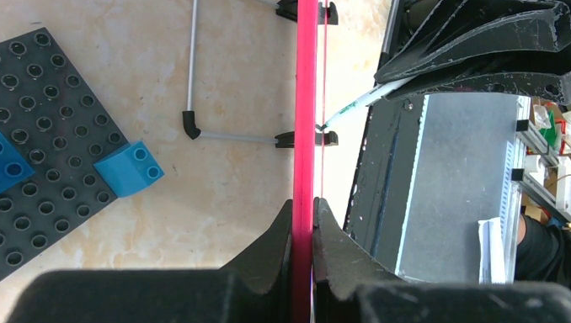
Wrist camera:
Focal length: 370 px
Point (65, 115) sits 10.4 inches from the camera.
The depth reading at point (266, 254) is 3.5 inches.
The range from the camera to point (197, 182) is 13.3 inches.
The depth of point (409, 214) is 21.5 inches.
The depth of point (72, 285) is 1.3 inches.
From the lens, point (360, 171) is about 19.0 inches away.
